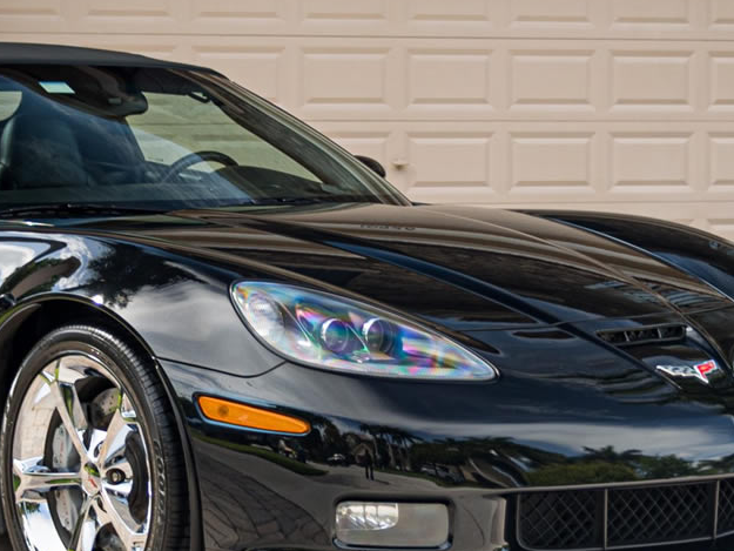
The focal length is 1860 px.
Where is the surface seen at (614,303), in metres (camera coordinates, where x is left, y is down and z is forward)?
(-0.54, 0.06, 4.09)

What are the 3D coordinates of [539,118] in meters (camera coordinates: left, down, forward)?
(-1.09, -0.99, 11.84)

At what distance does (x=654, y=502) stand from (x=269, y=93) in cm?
790

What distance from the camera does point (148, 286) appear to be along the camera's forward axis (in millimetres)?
3860

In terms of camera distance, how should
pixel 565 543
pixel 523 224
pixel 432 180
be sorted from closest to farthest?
1. pixel 565 543
2. pixel 523 224
3. pixel 432 180

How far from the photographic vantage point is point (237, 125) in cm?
524

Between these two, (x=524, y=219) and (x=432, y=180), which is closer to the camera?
(x=524, y=219)

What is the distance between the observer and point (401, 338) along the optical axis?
3.74m

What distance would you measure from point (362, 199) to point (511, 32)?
6.90 meters

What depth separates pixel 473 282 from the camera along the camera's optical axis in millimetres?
4035

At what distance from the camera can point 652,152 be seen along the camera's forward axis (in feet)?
39.4

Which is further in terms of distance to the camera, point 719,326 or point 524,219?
point 524,219

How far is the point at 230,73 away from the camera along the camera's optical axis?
11357 millimetres

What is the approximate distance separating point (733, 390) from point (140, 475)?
1250 mm

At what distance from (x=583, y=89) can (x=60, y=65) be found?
715 centimetres

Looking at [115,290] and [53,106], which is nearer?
[115,290]

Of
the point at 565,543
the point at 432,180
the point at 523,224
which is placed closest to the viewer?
the point at 565,543

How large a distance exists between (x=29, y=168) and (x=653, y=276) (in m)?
1.56

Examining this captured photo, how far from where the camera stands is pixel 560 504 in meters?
3.68

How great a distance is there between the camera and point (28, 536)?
410 centimetres

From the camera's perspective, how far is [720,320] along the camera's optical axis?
4201 millimetres

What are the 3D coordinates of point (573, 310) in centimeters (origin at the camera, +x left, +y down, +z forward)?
(-44, 8, 399)

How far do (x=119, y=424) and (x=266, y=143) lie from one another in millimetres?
1490
